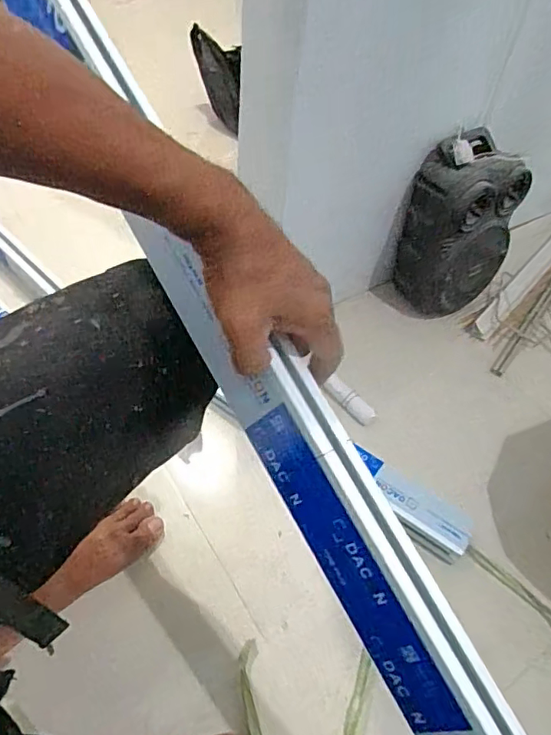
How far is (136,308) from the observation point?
433 mm

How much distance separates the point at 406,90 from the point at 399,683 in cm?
78.0

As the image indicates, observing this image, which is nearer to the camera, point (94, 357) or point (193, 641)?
point (94, 357)

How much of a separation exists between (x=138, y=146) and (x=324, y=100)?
600mm

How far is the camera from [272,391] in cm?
38.9

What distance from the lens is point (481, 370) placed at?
968 mm

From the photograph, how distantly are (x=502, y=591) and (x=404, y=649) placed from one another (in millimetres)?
414

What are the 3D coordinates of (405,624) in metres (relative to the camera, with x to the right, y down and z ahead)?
(0.087, 0.172, 0.363)

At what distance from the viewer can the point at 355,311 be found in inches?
41.33

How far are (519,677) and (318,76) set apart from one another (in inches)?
33.25

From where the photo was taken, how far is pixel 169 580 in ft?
2.346

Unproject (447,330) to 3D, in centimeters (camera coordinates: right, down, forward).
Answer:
(32.3, -7.0, 102.1)

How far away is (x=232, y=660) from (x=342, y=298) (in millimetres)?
646

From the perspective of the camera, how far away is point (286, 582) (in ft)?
2.338

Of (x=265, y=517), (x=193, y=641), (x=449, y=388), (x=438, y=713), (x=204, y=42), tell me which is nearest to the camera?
(x=438, y=713)

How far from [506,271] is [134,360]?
907 mm

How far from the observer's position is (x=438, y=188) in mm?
880

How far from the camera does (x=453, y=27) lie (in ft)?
2.470

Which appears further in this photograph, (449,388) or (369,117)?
(449,388)

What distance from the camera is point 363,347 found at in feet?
3.345

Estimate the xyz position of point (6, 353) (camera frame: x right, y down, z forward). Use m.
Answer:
(-0.201, -0.011, 0.405)

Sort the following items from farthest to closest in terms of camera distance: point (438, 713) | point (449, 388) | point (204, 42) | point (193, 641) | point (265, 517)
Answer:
1. point (204, 42)
2. point (449, 388)
3. point (265, 517)
4. point (193, 641)
5. point (438, 713)
